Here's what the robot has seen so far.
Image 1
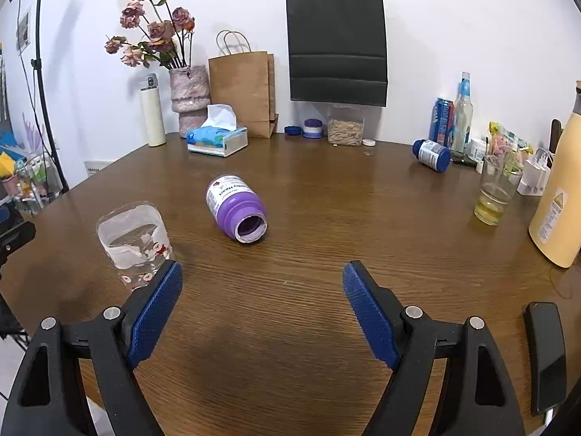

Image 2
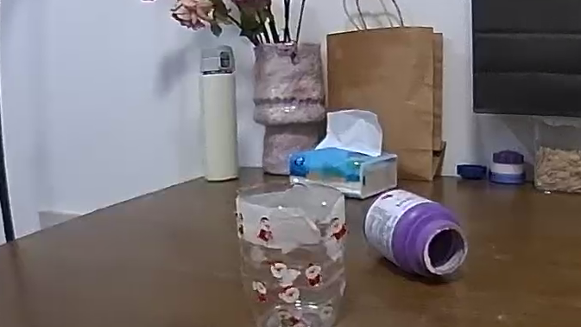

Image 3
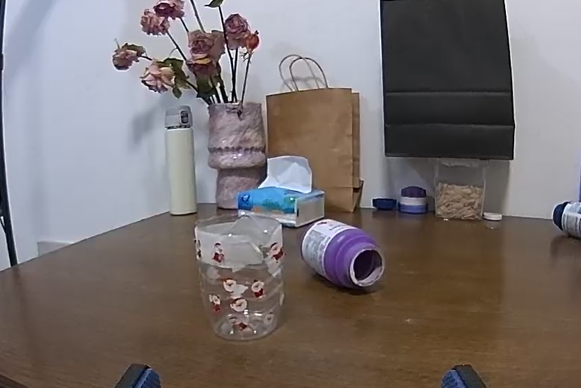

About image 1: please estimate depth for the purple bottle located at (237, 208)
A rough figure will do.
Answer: 283 mm
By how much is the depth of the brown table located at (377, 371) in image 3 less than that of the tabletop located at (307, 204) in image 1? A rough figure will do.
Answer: 98 mm
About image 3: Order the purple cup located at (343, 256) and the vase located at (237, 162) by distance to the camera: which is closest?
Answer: the purple cup
